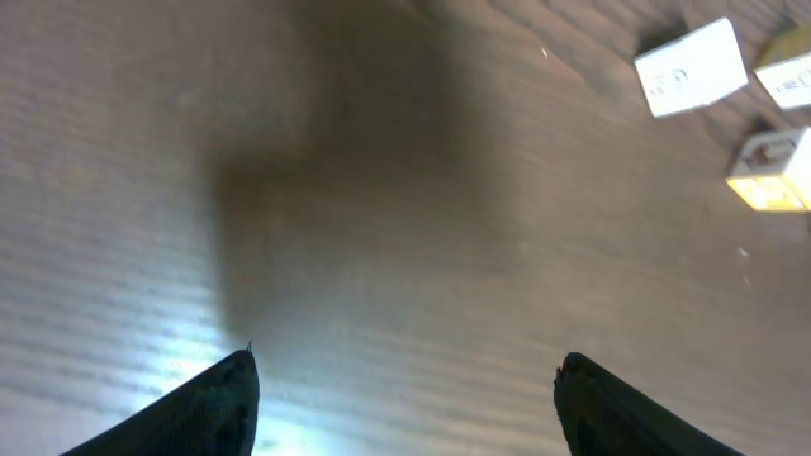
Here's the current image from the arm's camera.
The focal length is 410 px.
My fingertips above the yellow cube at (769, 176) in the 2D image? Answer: Nope.
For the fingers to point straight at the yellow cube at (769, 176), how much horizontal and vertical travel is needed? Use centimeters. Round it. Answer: right 18 / up 1
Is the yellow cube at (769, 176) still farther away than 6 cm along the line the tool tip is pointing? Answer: Yep.
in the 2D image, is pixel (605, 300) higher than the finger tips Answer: Yep.
